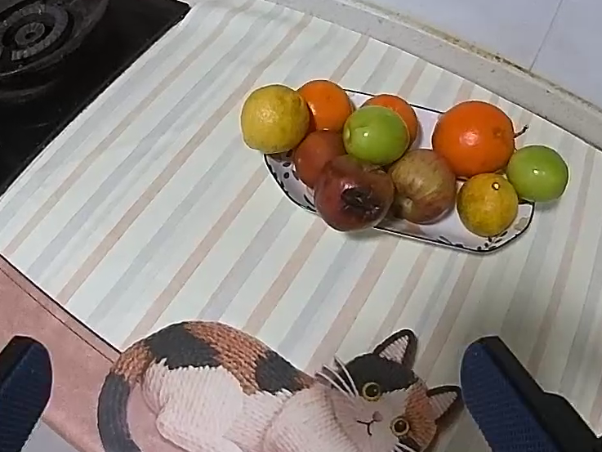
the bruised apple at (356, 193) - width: 6.1 cm.
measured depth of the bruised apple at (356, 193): 38.8 cm.
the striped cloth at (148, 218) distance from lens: 48.2 cm.
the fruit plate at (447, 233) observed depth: 44.7 cm.
